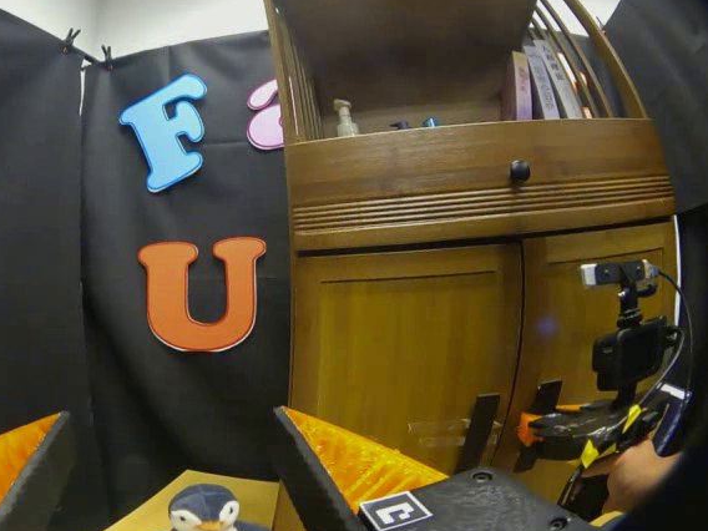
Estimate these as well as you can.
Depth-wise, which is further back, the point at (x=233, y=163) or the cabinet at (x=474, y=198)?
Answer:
The point at (x=233, y=163).
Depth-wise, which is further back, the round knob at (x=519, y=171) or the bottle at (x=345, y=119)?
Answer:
The bottle.
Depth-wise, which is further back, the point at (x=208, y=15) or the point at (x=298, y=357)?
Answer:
The point at (x=208, y=15).
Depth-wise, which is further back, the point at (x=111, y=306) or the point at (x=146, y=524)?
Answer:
The point at (x=111, y=306).
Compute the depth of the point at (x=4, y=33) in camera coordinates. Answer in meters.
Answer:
0.492 meters.
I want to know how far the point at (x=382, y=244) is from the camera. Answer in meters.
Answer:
0.437 meters.
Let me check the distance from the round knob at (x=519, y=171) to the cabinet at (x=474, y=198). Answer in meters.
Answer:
0.069 meters.
